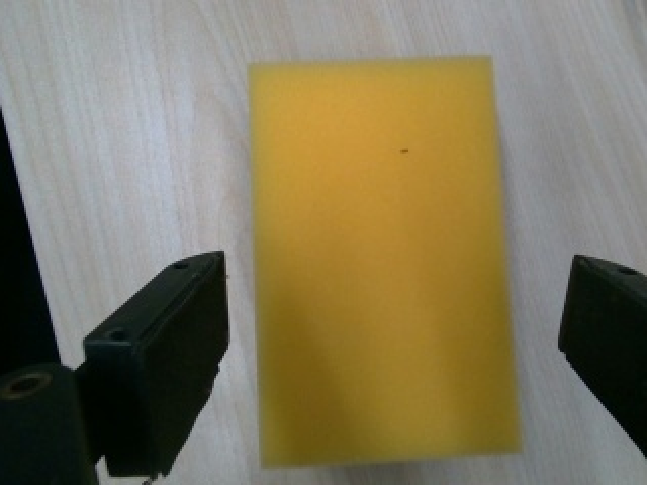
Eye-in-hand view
**Is the surface at (215, 269) set back farther from the camera than the surface at (338, 190)? Write 1 for yes and 0 for no.**
0

**Check whether the distance from the camera to the surface at (215, 91) exceeds 34 centimetres. Write 1 for yes and 0 for no.**
0

**Is the camera more than 5 centimetres away from the surface at (504, 320)? Write 1 for yes and 0 for no.**
1

**What's the distance to the surface at (451, 166) from the camera position?**
11.8 centimetres

**I want to know how far the surface at (482, 261) is from the camera.**
11.6 centimetres

